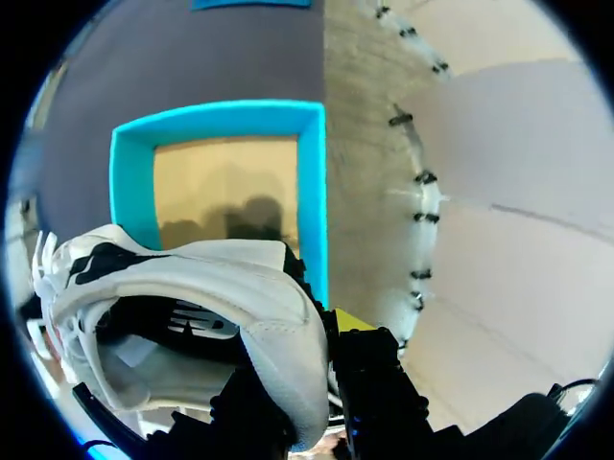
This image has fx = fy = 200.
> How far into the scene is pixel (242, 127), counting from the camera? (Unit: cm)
Looks like 27.4cm.
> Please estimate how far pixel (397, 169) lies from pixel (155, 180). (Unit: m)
approx 1.400m
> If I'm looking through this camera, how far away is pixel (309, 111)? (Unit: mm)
Its depth is about 226mm.
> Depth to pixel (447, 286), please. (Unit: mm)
The depth is 1345mm.
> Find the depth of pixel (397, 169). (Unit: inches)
Maybe 51.8in.
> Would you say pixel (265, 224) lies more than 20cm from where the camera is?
yes
